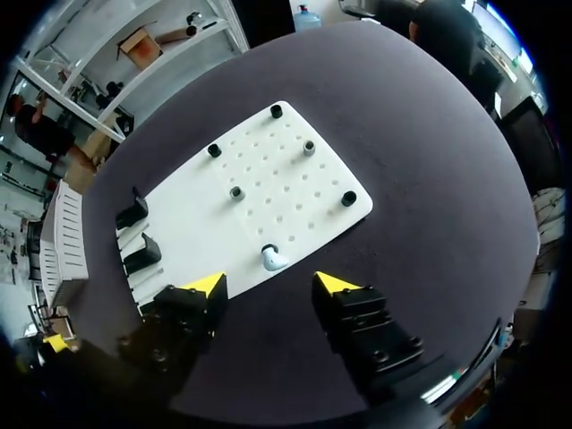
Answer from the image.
Estimate the camera's range to the point at (371, 124). In mm, please. 182 mm
Where along the depth axis is the point at (186, 185), counting from the camera in mm? 189 mm
Along the viewing direction, how far away is the point at (302, 309) in mm? 154 mm
I'd like the distance from the camera to the point at (223, 90). In mm, please. 226 mm
